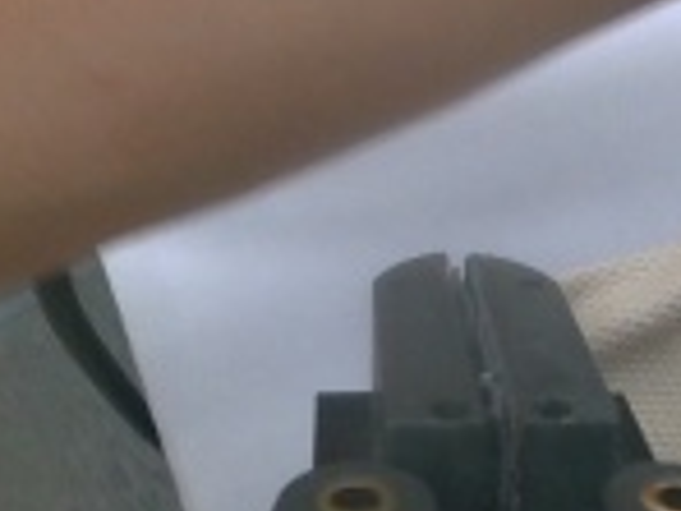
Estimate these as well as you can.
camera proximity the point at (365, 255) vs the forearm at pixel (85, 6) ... the forearm at pixel (85, 6)
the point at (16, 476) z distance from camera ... 1063mm
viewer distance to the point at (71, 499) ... 1028mm
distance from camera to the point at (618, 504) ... 70mm
